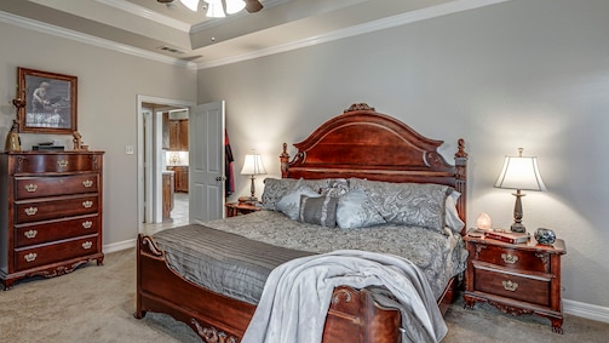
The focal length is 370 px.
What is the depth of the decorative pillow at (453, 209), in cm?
326.6
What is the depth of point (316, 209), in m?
3.29
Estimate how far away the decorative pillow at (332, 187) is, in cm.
367.9
